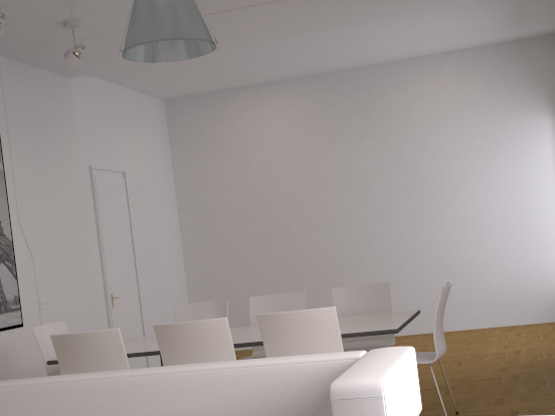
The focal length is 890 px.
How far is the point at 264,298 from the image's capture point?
732cm

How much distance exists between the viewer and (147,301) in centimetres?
1087

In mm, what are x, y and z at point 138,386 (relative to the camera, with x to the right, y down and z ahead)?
(-568, 728, 3607)

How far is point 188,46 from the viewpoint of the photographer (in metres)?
4.34

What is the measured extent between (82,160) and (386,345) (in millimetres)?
4557

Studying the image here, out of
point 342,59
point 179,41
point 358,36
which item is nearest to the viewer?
point 179,41

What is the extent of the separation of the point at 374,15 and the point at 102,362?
438 centimetres

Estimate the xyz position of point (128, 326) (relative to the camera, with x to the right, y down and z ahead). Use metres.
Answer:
(-1.72, 1.36, 10.22)

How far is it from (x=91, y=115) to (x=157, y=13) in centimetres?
635

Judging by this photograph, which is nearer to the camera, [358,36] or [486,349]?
[486,349]

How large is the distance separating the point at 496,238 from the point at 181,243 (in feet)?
13.8

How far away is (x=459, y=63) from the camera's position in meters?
11.2

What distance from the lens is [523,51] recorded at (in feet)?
36.2

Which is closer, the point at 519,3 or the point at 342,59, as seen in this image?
the point at 519,3

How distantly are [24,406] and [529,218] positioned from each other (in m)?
8.39

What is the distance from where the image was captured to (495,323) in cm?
1106

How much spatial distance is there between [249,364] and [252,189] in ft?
27.8

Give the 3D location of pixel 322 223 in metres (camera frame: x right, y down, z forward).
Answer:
(0.59, 0.21, 11.67)

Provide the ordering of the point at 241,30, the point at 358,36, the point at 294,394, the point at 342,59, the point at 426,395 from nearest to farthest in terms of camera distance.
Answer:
the point at 294,394, the point at 426,395, the point at 241,30, the point at 358,36, the point at 342,59

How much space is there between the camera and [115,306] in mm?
9969

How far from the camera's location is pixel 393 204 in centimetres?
1143

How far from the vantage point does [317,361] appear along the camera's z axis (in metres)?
3.43

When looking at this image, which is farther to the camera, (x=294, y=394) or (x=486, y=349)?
(x=486, y=349)
